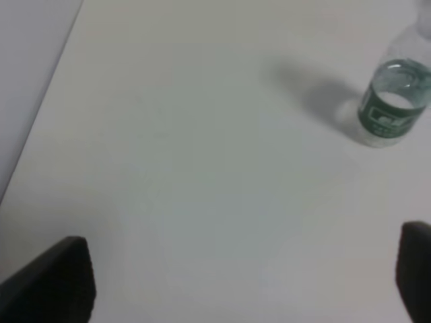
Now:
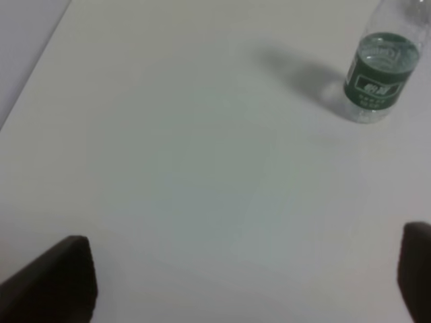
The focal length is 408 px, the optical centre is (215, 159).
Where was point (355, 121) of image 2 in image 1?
[369, 145]
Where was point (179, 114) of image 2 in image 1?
[188, 139]
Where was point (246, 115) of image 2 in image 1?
[256, 139]
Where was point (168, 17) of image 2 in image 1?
[175, 25]
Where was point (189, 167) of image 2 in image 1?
[199, 199]
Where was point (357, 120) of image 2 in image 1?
[370, 145]
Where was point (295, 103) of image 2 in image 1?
[306, 125]
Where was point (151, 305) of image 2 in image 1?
out of view
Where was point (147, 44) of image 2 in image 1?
[154, 58]
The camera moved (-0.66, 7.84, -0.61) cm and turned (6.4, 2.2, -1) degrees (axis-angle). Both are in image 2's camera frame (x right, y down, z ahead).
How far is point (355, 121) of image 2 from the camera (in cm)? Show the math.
Match in image 1: (369, 145)
Lens distortion: small
With the camera's turn undone = (369, 145) rotated by (-6.4, -2.2, 1) degrees = (352, 193)
Shift in y = 193 - 121 = 72 px
Pixels from centre = 193 - 159 = 34 px
Depth = (focal length * move down - pixels from centre * move ahead) / shift = (408 * 7.84 - 34 * (-0.61)) / 72 = (3198.72 - (-20.74)) / 72 = 3219.46 / 72 = 44.7 cm
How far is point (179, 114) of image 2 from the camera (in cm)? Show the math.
Match in image 1: (188, 139)
Lens distortion: small
With the camera's turn undone = (188, 139) rotated by (-6.4, -2.2, 1) degrees = (172, 184)
Shift in y = 184 - 114 = 70 px
Pixels from centre = 184 - 159 = 25 px
Depth = (focal length * move down - pixels from centre * move ahead) / shift = (408 * 7.84 - 25 * (-0.61)) / 70 = (3198.72 - (-15.25)) / 70 = 3213.97 / 70 = 45.9 cm
